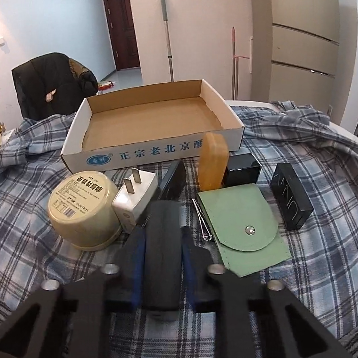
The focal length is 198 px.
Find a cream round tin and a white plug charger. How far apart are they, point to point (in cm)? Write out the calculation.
Cream round tin: at (84, 207), depth ≈ 15.6 cm
White plug charger: at (133, 198), depth ≈ 15.8 cm
Gap across the image ≈ 4.3 cm
Depth gap = 15.8 - 15.6 = 0.2 cm
Straight-line distance = √(gap across the image² + depth gap²) = √(4.3² + 0.2²) = 4.3 cm
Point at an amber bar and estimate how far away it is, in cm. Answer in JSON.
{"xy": [214, 162], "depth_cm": 18.2}
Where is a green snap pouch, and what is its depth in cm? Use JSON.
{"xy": [244, 223], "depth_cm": 16.9}
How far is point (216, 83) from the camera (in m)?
1.47
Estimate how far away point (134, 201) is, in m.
0.16
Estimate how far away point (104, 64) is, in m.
3.30
